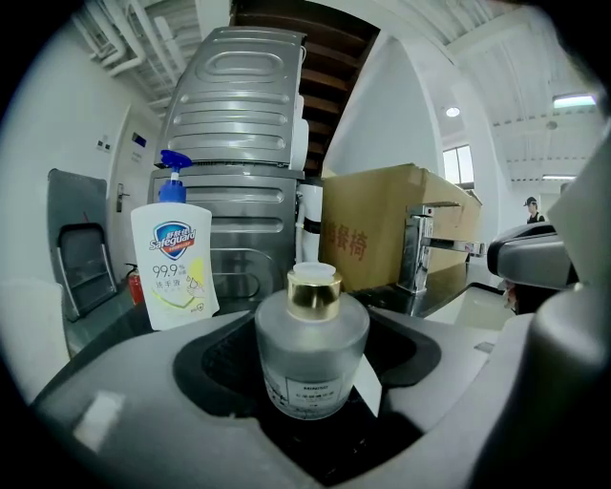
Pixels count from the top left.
> Do you have the soap dispenser in sight? True or false?
true
> How much distance lies between the point at (345, 201) and the point at (436, 225), point to point? In centimetres, please.
30.4
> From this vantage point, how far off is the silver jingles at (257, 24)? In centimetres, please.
not in this picture
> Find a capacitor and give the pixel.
no capacitor visible
